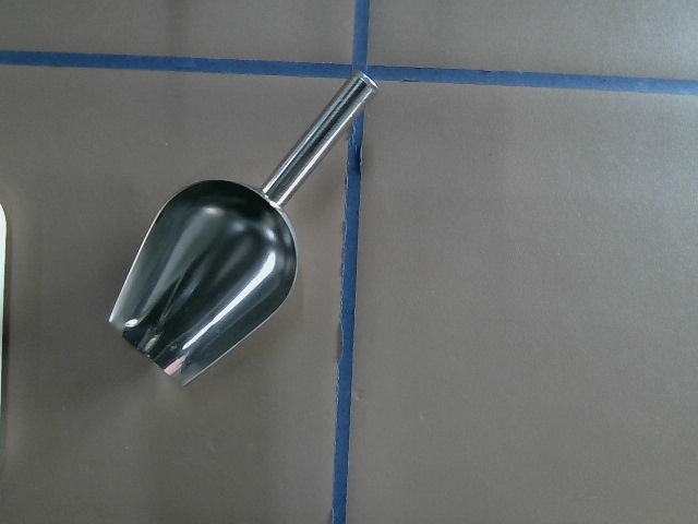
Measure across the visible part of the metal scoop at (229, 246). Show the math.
Real span ≈ 23.3 cm
Edge pixels: (142, 352), (368, 78)
Span in the image = sqrt((368 - 142)^2 + (352 - 78)^2) = 355 px
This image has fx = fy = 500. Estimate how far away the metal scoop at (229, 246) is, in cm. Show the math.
Distance from the camera = focal length * real span / span in the image = 500 * 23.3 / 355 = 32.8 cm
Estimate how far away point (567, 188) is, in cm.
35.8
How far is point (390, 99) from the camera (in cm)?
35.5
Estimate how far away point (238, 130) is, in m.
0.35
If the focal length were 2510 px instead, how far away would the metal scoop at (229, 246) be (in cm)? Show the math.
Distance from the camera = focal length * real span / span in the image = 2510 * 23.3 / 355 = 164.7 cm
